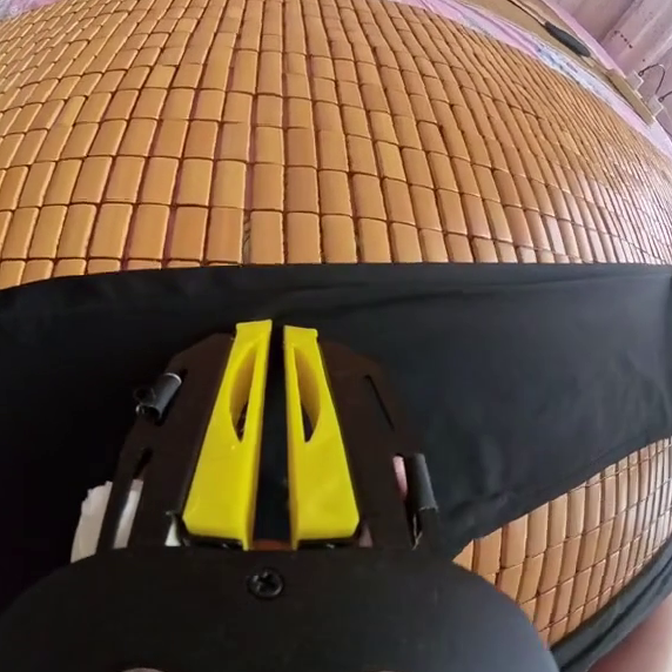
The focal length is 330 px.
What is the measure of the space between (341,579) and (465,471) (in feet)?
0.567

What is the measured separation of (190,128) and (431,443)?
28.6 cm

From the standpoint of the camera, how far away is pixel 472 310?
0.750ft

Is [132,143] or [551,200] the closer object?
[132,143]

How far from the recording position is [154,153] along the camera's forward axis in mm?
198

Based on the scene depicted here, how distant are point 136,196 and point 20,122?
0.182 meters

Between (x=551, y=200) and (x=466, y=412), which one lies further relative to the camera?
(x=551, y=200)

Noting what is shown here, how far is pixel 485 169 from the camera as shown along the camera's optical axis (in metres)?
0.286

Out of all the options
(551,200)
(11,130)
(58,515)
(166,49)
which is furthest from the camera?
(551,200)

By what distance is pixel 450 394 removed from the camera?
0.671ft

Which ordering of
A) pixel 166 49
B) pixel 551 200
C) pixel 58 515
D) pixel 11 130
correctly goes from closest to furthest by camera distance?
1. pixel 58 515
2. pixel 11 130
3. pixel 166 49
4. pixel 551 200

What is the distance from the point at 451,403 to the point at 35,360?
0.834ft

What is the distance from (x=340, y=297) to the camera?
20.1cm

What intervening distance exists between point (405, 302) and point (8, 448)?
0.262 m

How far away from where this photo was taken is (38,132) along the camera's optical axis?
6.84 inches

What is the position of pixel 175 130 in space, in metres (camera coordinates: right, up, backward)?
(-0.121, 0.163, -0.208)

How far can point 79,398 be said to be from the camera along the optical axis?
142mm

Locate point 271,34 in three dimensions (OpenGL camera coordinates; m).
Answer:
(-0.057, 0.342, -0.275)

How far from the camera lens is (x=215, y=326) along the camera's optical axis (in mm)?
175

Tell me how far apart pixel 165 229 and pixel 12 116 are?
0.789ft

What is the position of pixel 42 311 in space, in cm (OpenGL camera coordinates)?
(-17.3, 1.3, -14.5)

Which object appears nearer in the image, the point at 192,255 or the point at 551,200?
the point at 192,255

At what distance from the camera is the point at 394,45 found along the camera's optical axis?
1.048 ft
